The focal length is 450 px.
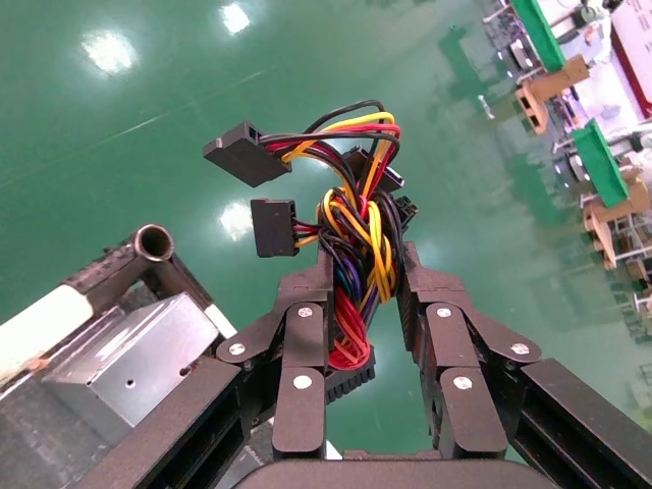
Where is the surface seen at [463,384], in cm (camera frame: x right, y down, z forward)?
(2.7, 2.8, 8.7)

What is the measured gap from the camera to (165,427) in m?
0.078

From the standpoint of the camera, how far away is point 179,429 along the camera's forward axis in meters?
0.078

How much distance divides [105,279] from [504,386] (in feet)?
0.969

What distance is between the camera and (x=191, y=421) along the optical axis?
0.260 feet

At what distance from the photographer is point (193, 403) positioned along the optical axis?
0.083 meters

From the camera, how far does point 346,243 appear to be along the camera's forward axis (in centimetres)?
14.2

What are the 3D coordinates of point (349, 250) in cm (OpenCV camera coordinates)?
(0.8, 0.2, 14.3)

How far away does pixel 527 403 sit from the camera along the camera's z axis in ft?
0.299

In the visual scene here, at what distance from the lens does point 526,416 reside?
0.297ft

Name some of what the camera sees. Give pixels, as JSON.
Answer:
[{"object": "wires", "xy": [358, 255]}]

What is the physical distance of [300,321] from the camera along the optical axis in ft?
0.354
